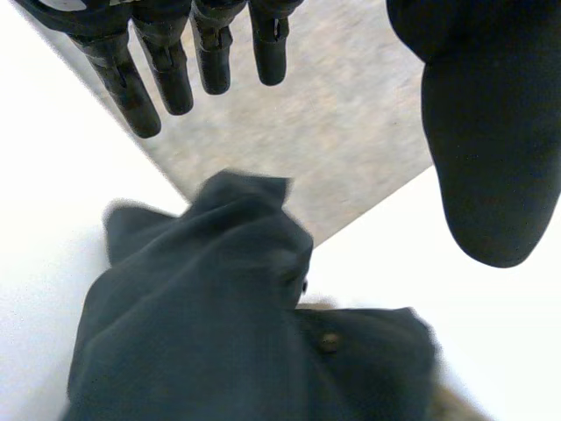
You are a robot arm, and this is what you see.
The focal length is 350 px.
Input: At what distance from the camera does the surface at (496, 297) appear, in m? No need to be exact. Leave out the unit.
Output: 0.28
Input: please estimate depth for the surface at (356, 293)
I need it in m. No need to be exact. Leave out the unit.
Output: 0.43
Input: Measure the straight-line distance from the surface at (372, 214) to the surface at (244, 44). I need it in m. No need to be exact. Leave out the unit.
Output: 0.34
